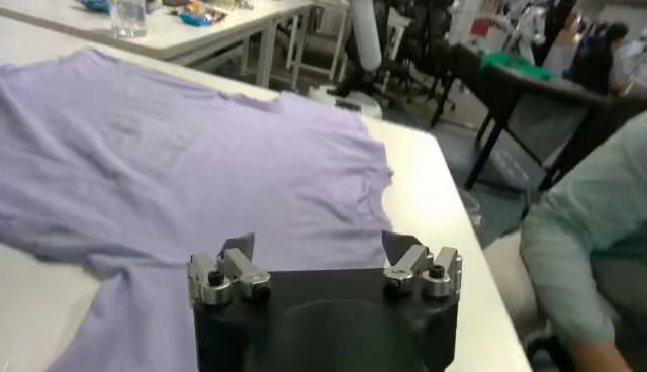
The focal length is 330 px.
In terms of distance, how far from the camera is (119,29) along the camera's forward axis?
0.71 metres
